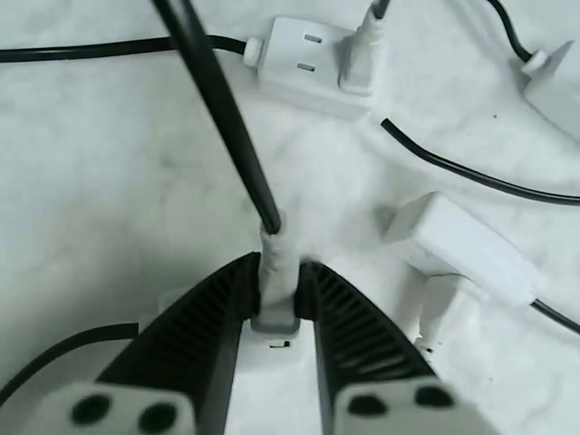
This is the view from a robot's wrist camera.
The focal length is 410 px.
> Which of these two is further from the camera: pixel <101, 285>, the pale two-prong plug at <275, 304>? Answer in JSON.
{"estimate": "pixel <101, 285>"}
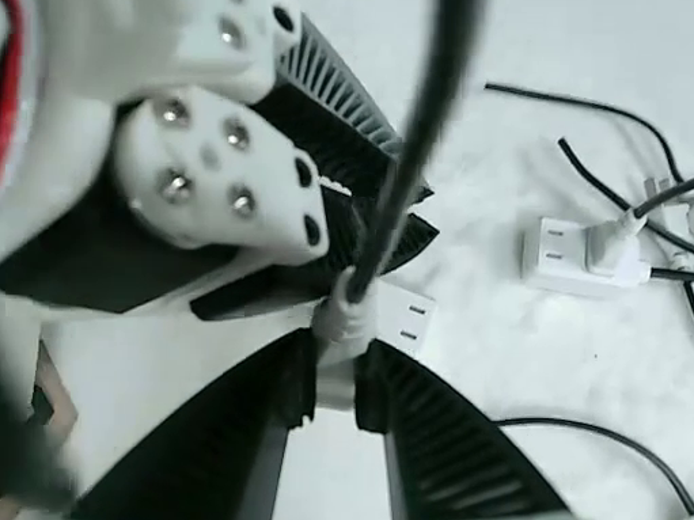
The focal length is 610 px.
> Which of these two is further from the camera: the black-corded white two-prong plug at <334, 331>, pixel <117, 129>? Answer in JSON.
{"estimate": "black-corded white two-prong plug at <334, 331>"}
